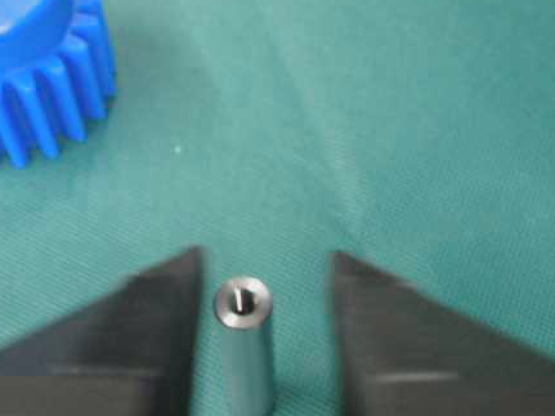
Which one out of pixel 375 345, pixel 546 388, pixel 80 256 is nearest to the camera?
pixel 546 388

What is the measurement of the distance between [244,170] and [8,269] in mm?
70

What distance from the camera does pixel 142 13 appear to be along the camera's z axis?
0.911 ft

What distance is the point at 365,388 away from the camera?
12.4 cm

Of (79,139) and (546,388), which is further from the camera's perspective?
(79,139)

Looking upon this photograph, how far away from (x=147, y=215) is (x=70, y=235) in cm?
2.2

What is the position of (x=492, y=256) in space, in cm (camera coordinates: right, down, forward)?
(5.7, 1.3, 22.3)

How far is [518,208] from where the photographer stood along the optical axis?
0.232m

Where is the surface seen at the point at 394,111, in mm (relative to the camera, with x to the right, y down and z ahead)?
(35, -29, 253)

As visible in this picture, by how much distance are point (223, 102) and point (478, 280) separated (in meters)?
0.093

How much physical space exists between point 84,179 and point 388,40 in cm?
10.5

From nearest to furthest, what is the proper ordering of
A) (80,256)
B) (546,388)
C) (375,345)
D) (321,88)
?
(546,388)
(375,345)
(80,256)
(321,88)

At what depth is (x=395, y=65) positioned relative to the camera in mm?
264

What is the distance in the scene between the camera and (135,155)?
24.4 cm

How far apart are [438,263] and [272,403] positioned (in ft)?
0.198

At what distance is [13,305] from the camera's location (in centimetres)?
21.7

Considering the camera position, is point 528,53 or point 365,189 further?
point 528,53

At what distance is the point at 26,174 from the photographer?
241 millimetres

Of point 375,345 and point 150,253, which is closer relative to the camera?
point 375,345

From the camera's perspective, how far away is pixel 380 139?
247 millimetres

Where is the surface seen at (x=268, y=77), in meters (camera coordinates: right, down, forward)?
(-0.003, -0.040, 0.261)

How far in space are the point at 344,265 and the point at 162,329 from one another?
4.0 centimetres

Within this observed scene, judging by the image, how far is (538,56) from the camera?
265 millimetres
